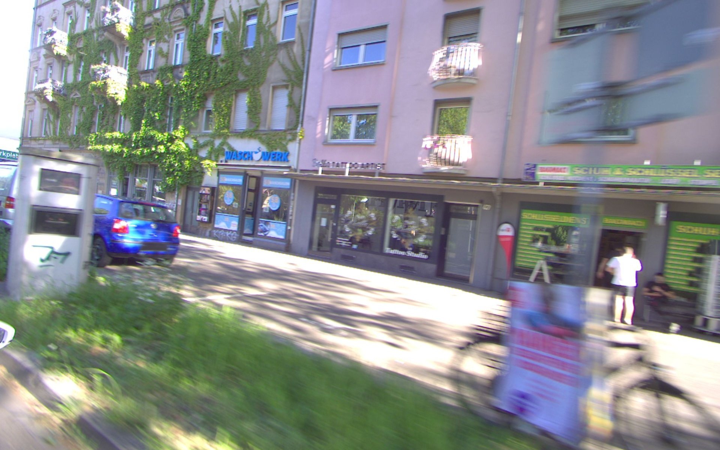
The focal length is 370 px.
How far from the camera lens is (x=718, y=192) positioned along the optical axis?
881 centimetres

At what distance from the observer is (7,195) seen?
9.43 m

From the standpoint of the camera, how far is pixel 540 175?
34.2 ft

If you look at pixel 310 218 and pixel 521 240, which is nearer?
pixel 521 240

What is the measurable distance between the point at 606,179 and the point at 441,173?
33.4 feet

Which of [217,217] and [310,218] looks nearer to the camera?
[310,218]

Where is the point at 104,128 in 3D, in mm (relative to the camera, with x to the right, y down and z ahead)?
(-16295, -6491, 23452)

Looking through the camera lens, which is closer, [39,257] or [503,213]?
[39,257]

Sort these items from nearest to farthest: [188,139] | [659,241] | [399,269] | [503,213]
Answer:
[659,241], [503,213], [399,269], [188,139]

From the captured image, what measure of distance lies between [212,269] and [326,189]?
20.5 ft

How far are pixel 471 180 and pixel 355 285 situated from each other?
5242mm

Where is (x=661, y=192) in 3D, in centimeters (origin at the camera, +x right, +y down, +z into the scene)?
(704, -97, 869)

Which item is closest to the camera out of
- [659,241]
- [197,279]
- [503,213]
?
[197,279]

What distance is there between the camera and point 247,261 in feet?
38.2

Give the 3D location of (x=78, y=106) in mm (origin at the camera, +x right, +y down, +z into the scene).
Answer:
(-19321, -8457, 25249)

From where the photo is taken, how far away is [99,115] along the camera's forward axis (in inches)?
939

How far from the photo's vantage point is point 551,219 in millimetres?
10696

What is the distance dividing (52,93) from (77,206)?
95.3 feet

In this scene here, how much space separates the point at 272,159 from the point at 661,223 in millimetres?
13458

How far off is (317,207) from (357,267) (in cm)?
313

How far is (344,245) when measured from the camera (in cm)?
1439

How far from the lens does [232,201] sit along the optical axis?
17386mm

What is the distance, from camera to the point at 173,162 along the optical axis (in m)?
19.3
